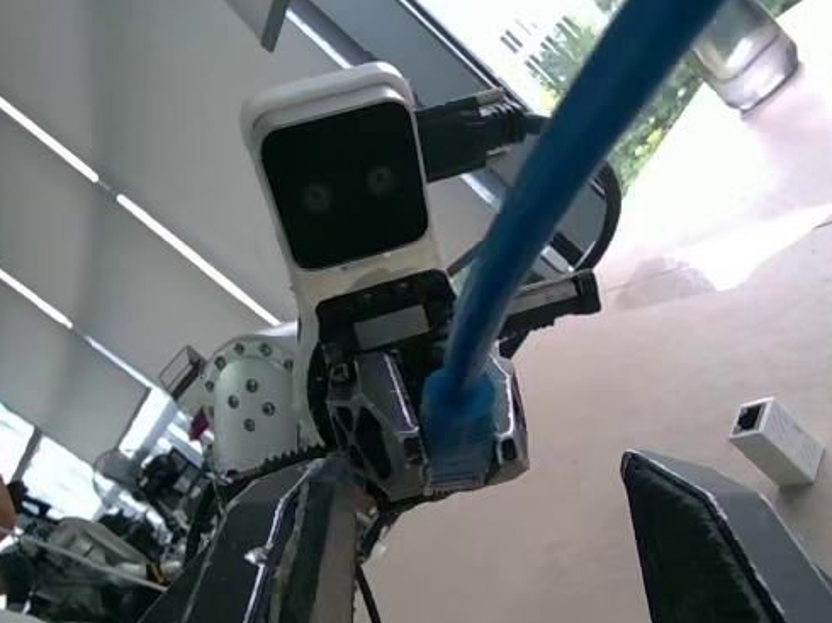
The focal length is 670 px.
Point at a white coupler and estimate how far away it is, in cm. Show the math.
Pixel: (776, 443)
Edge pixels: (755, 466), (796, 423)
Apparent span = √((796 - 755)² + (466 - 423)²) = 59 px
Real span ≈ 2.4 cm
Distance from the camera = focal length · real span / apparent span = 670 · 2.4 / 59 = 27.3 cm
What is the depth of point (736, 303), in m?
0.421
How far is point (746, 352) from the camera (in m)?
0.377
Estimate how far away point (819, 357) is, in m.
0.325
